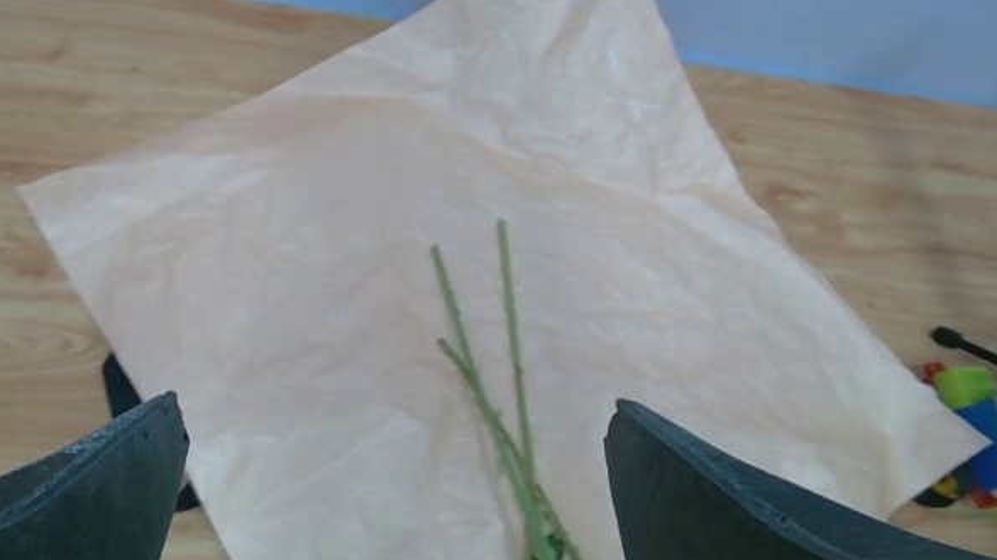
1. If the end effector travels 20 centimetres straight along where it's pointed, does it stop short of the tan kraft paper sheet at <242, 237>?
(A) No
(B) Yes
(B) Yes
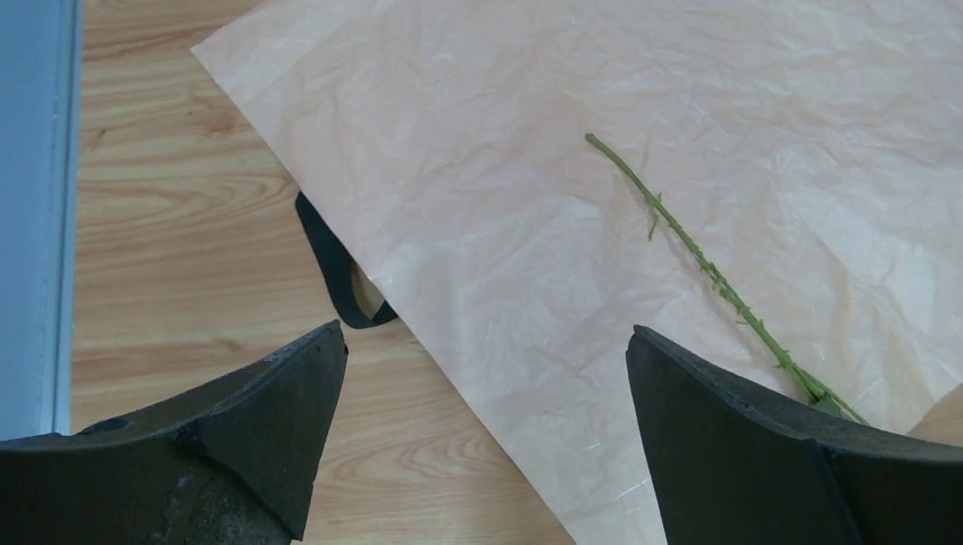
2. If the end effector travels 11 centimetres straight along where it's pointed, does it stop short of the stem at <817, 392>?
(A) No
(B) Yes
(A) No
